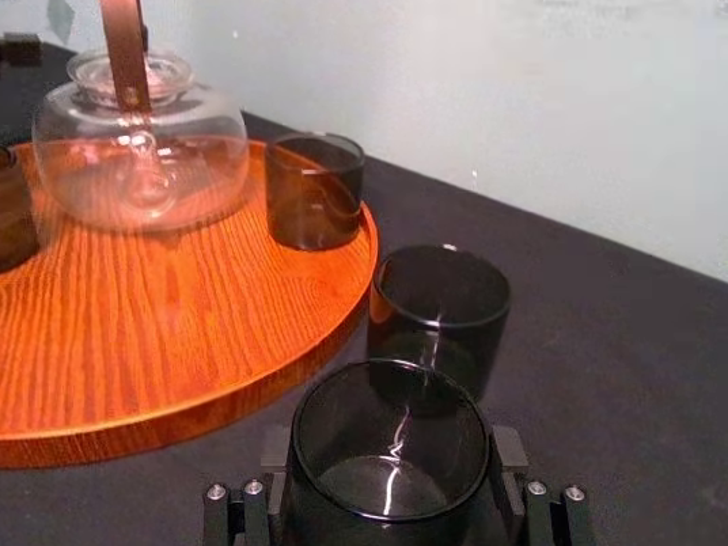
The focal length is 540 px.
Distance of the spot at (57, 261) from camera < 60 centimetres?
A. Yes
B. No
A
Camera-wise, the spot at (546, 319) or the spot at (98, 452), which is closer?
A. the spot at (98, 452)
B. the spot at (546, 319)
A
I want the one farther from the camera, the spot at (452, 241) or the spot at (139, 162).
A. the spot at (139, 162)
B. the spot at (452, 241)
B
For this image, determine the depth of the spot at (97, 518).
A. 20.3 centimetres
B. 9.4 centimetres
A
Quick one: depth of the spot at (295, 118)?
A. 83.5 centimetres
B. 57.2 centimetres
B
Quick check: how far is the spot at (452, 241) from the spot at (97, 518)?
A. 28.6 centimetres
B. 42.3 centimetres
A
